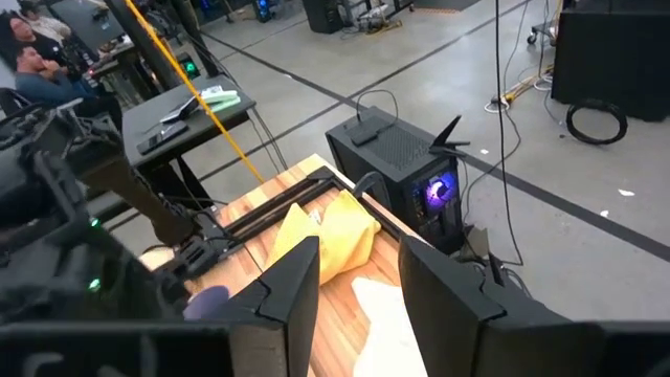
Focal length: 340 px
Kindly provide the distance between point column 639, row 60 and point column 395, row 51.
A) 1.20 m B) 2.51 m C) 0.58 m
B)
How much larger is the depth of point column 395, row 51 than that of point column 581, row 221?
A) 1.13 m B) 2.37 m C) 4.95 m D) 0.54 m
B)
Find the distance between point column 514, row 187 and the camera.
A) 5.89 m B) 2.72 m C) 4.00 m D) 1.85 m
D)
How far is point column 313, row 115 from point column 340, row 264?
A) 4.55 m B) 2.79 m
B)
